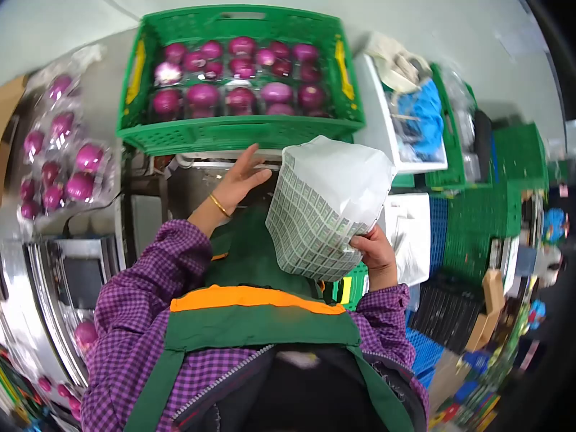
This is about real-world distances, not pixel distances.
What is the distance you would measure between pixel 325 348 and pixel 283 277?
207 mm

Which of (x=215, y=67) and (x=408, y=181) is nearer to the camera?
(x=215, y=67)

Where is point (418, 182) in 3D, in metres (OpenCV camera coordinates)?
(0.801, -0.198, 1.174)

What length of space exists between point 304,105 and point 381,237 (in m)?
0.45

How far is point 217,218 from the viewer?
1.249 feet

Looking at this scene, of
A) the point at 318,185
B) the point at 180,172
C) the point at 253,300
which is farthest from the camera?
the point at 180,172

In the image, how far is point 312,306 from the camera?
0.845ft

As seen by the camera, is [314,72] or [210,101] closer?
[210,101]

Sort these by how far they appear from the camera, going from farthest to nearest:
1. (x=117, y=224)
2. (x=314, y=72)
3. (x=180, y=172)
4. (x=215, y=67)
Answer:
(x=180, y=172) → (x=314, y=72) → (x=215, y=67) → (x=117, y=224)

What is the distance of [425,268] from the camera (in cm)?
92.5

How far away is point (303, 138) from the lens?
21.94 inches

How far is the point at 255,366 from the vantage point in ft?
0.53

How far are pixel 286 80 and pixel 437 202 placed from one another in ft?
4.87

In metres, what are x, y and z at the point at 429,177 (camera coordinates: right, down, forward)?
(0.684, -0.178, 0.894)

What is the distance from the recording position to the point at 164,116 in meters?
0.50

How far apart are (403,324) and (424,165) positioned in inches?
20.39

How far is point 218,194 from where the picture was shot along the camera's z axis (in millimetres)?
371

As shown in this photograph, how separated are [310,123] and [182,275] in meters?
0.44

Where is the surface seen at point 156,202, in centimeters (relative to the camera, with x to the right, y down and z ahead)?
(-49.9, -5.0, 73.6)

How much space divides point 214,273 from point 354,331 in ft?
0.90

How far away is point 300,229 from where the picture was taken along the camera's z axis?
0.40 metres

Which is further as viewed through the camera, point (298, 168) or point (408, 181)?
point (408, 181)

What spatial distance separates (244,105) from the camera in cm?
55.8
